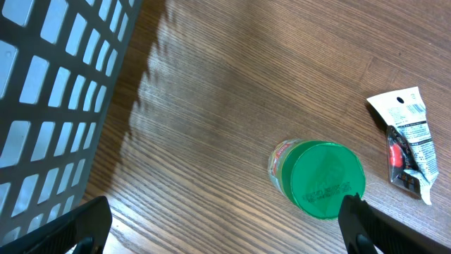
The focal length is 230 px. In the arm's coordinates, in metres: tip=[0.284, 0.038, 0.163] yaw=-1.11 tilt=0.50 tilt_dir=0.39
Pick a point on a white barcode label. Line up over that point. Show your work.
White barcode label: pixel (417, 109)
Going straight down, the gripper lands at: (219, 163)
Error right in the picture ≈ 0.235 m
Error up in the picture ≈ 0.066 m
Picture right, in the arm's axes = (cos(yaw), sin(yaw)) = (cos(-1.11), sin(-1.11)) = (0.445, -0.896)
Picture up, in the arm's axes = (-sin(yaw), cos(yaw)) = (0.896, 0.445)
Move = error right * picture right + error up * picture up = 0.235 * (0.445, -0.896) + 0.066 * (0.896, 0.445) = (0.164, -0.181) m
Goal = tip + move = (0.284, 0.038) + (0.164, -0.181) = (0.448, -0.143) m
Distance to move = sqrt(0.164^2 + (-0.181)^2) = 0.244 m
Lined up already (within 0.02 m)? 0.244 >= 0.02, so no
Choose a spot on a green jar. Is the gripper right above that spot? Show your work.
Green jar: pixel (315, 171)
Going straight down, the gripper lands at: (219, 163)
Error right in the picture ≈ 0.080 m
Error up in the picture ≈ 0.002 m
Picture right, in the arm's axes = (cos(yaw), sin(yaw)) = (cos(-1.11), sin(-1.11)) = (0.445, -0.896)
Picture up, in the arm's axes = (-sin(yaw), cos(yaw)) = (0.896, 0.445)
Move = error right * picture right + error up * picture up = 0.080 * (0.445, -0.896) + 0.002 * (0.896, 0.445) = (0.037, -0.071) m
Goal = tip + move = (0.284, 0.038) + (0.037, -0.071) = (0.321, -0.033) m
Distance to move = sqrt(0.037^2 + (-0.071)^2) = 0.080 m
Lined up (within 0.02 m)? 0.080 >= 0.02, so no
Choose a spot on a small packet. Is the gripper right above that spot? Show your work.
Small packet: pixel (399, 106)
Going straight down, the gripper lands at: (219, 163)
Error right in the picture ≈ 0.211 m
Error up in the picture ≈ 0.069 m
Picture right, in the arm's axes = (cos(yaw), sin(yaw)) = (cos(-1.11), sin(-1.11)) = (0.445, -0.896)
Picture up, in the arm's axes = (-sin(yaw), cos(yaw)) = (0.896, 0.445)
Move = error right * picture right + error up * picture up = 0.211 * (0.445, -0.896) + 0.069 * (0.896, 0.445) = (0.156, -0.158) m
Goal = tip + move = (0.284, 0.038) + (0.156, -0.158) = (0.440, -0.120) m
Distance to move = sqrt(0.156^2 + (-0.158)^2) = 0.222 m
Lined up (within 0.02 m)? 0.222 >= 0.02, so no
